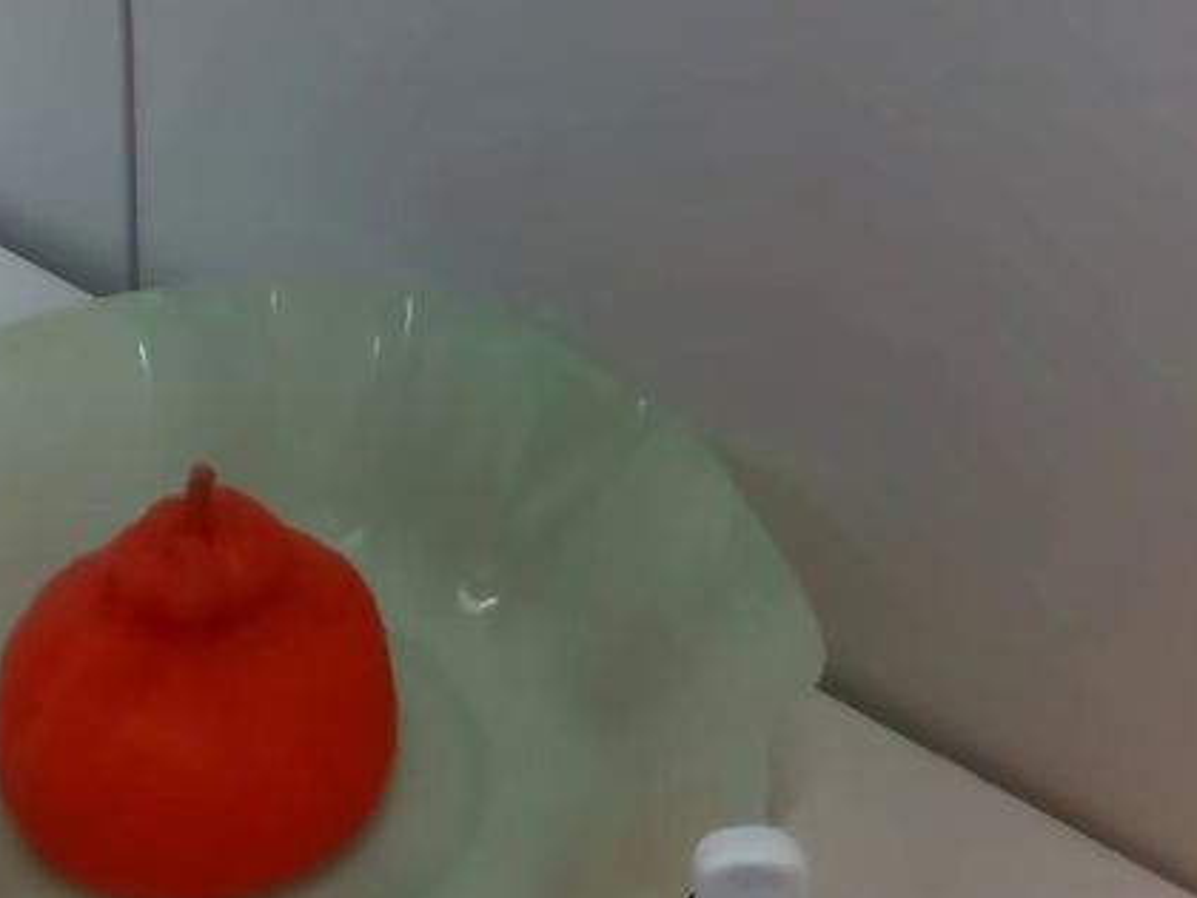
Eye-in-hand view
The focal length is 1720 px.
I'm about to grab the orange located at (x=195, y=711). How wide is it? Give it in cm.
8.5 centimeters
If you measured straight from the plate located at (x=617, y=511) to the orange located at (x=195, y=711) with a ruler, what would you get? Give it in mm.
120 millimeters
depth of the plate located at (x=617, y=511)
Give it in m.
0.408 meters
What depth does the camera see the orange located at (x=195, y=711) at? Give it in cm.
33.2 centimeters
